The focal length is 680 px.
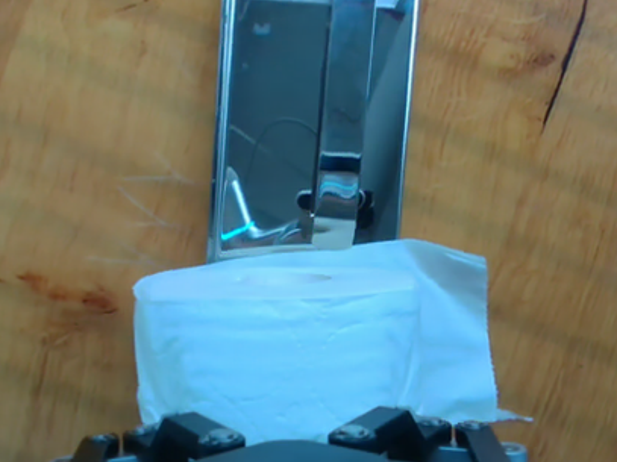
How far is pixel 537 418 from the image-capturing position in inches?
14.85

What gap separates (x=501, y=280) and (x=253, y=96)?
0.165 m

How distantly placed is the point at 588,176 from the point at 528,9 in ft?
0.314

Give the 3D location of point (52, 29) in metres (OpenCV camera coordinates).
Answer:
(-0.130, -0.102, 0.346)

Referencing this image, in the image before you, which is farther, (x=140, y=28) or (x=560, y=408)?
(x=560, y=408)

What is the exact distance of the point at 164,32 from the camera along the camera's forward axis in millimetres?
351

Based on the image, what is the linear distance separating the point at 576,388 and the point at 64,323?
0.276 metres

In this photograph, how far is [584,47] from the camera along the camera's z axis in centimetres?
37.3

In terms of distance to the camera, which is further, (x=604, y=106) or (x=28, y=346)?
(x=604, y=106)

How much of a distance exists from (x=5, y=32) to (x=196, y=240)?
0.463ft

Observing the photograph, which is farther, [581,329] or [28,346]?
[581,329]

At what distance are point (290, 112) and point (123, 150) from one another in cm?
8.8

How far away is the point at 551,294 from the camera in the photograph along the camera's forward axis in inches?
14.79

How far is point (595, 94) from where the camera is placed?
0.375m

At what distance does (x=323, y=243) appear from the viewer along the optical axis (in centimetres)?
29.7

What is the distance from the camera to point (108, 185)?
351 mm

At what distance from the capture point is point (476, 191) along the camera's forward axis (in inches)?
14.56

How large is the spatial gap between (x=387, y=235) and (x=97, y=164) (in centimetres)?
15.4

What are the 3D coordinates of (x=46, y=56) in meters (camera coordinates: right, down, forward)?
(-0.133, -0.088, 0.346)

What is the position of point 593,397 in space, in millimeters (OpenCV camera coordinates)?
(156, 91, 380)

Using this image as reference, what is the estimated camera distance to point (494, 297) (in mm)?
373
